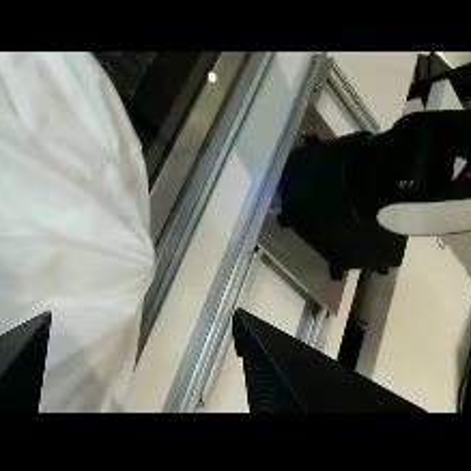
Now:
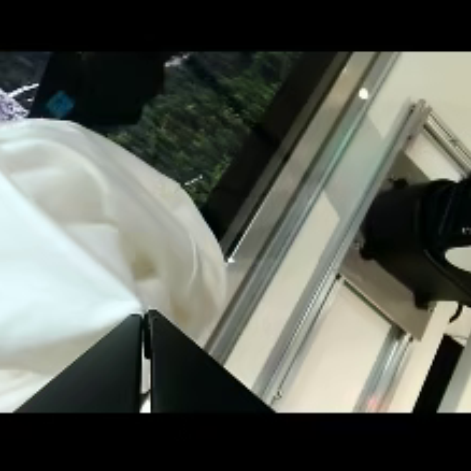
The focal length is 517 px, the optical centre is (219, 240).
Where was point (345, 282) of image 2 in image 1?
[263, 255]
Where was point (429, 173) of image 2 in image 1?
[335, 129]
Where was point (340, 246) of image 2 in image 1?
[256, 212]
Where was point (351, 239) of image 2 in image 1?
[268, 203]
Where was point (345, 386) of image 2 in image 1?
hidden
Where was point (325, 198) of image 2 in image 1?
[236, 156]
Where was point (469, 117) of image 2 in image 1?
[365, 73]
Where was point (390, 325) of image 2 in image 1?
[304, 302]
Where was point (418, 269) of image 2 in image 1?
[341, 235]
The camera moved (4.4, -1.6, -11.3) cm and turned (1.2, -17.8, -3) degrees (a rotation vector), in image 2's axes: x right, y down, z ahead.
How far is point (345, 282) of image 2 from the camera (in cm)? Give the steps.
Match in image 1: (263, 255)
Lens distortion: small
Corrected for the turn = (263, 255) rotated by (-1.2, 17.8, 3) degrees = (434, 274)
Parallax in x = 434 − 345 = 89 px
Pixels from centre = 434 − 219 = 215 px
Depth = (focal length × move right − pixels from centre × move ahead) ÷ parallax = (517 × 4.4 − 215 × (-11.3)) ÷ 89 = (2274.8 − (-2429.5)) ÷ 89 = 4704.3 ÷ 89 = 52.9 cm
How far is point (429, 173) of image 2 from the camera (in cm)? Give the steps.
Match in image 1: (335, 129)
Lens distortion: small
Corrected for the turn = (335, 129) rotated by (-1.2, 17.8, 3) degrees = (528, 138)
Parallax in x = 528 − 429 = 99 px
Pixels from centre = 528 − 219 = 309 px
Depth = (focal length × move right − pixels from centre × move ahead) ÷ parallax = (517 × 4.4 − 309 × (-11.3)) ÷ 99 = (2274.8 − (-3491.7)) ÷ 99 = 5766.5 ÷ 99 = 58.2 cm
